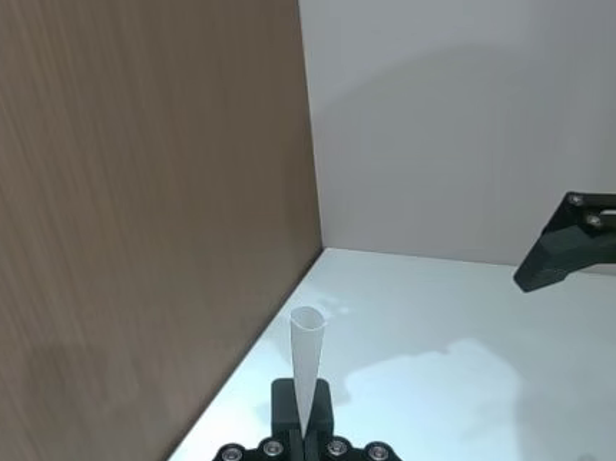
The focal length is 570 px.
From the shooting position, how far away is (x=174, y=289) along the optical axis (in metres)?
0.474

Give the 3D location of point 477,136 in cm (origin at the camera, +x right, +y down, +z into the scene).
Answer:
(19.1, -10.5, 65.7)

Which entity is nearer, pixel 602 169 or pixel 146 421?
pixel 146 421

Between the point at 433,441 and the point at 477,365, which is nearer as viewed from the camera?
the point at 433,441

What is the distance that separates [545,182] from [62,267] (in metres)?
0.531

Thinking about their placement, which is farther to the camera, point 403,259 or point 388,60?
point 403,259

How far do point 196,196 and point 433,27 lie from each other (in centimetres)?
30.9

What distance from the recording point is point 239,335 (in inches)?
23.69

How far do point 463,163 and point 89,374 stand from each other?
1.578 feet

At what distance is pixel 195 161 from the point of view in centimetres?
48.5

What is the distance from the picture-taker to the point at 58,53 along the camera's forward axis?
0.334 meters

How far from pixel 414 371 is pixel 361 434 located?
0.335 feet

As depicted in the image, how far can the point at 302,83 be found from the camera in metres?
0.684

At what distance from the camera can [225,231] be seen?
0.549 m

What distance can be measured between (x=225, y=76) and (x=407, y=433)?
35.7 cm

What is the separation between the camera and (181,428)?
0.505 m

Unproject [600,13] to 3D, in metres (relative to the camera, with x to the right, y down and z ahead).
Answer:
(0.270, -0.200, 0.549)

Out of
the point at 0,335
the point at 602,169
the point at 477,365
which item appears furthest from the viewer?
the point at 602,169

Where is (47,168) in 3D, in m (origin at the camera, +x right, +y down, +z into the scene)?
(-0.157, -0.037, 0.334)

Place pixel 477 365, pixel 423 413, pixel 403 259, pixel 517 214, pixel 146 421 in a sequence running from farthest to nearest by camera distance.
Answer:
pixel 403 259 > pixel 517 214 > pixel 477 365 > pixel 423 413 > pixel 146 421

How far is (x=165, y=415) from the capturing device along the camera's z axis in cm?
47.9

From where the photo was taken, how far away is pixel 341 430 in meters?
0.496

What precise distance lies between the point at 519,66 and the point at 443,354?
306 mm
